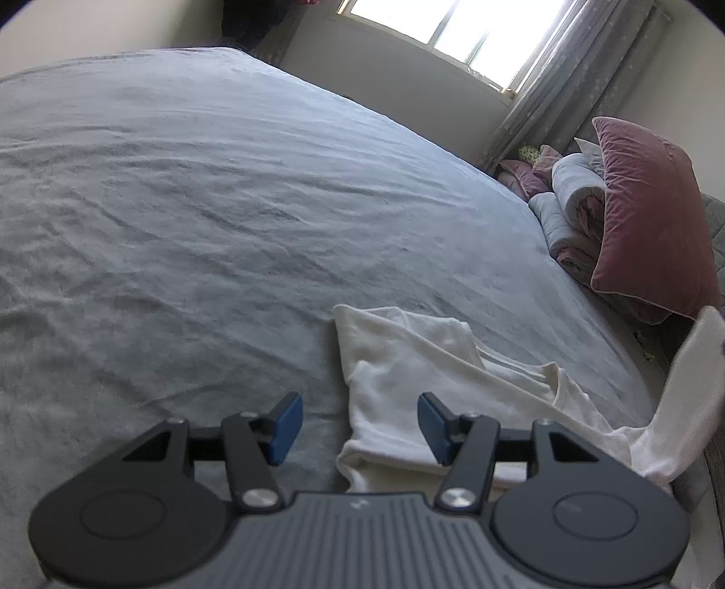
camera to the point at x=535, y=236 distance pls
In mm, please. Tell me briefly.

Looking through the camera, the point at x=535, y=236 is about 832 millimetres away.

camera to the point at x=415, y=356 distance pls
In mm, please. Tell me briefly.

Along the camera's viewing axis, the point at x=415, y=356 is 230 millimetres out.

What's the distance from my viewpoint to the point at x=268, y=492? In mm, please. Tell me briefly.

The point at x=268, y=492 lies at roughly 62 millimetres from the camera.

